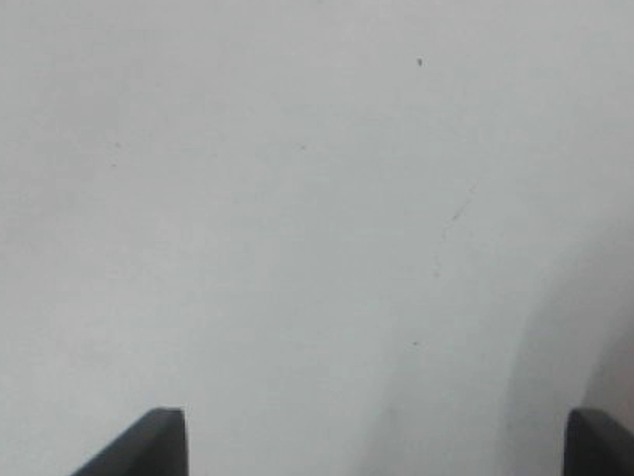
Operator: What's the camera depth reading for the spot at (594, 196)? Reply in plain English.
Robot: It's roughly 27.4 cm from the lens.
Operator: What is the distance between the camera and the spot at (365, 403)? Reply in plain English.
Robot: Depth: 25.3 cm.
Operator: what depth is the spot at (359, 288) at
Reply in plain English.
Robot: Estimated at 26.4 cm.
